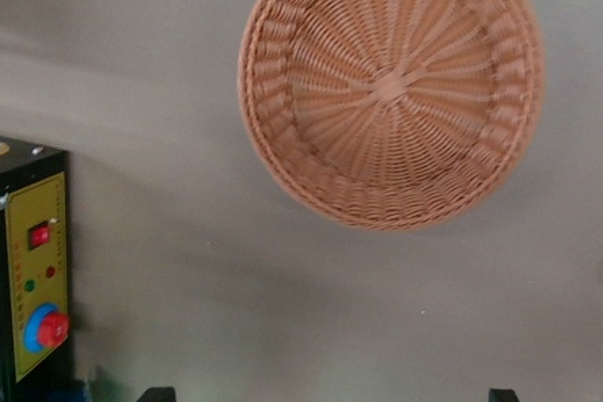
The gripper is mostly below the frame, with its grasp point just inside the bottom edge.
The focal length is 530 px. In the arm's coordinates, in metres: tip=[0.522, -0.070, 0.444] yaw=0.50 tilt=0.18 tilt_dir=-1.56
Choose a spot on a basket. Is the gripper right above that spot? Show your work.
Basket: pixel (391, 63)
Where the gripper would land: (396, 146)
Error right in the picture ≈ -0.005 m
Error up in the picture ≈ 0.086 m
Picture right, in the arm's axes = (cos(yaw), sin(yaw)) = (cos(0.50), sin(0.50)) = (0.878, 0.479)
Picture up, in the arm's axes = (-sin(yaw), cos(yaw)) = (-0.479, 0.878)
Move = error right × picture right + error up × picture up = -0.005 × (0.878, 0.479) + 0.086 × (-0.479, 0.878) = (-0.046, 0.073) m
Goal = tip + move = (0.522, -0.070) + (-0.046, 0.073) = (0.476, 0.003) m
Distance to move = √((-0.046)² + 0.073²) = 0.086 m
Lined up (within 0.02 m)? 0.086 ≥ 0.02, so no
